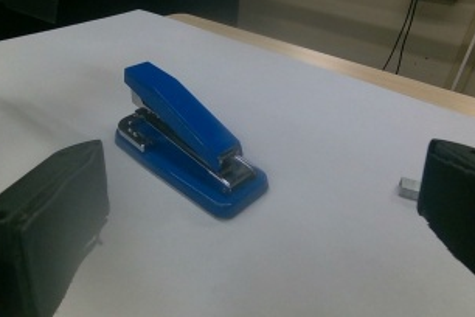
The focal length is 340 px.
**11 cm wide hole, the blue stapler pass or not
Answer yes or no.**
Yes.

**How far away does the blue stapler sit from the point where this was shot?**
25.2 cm.

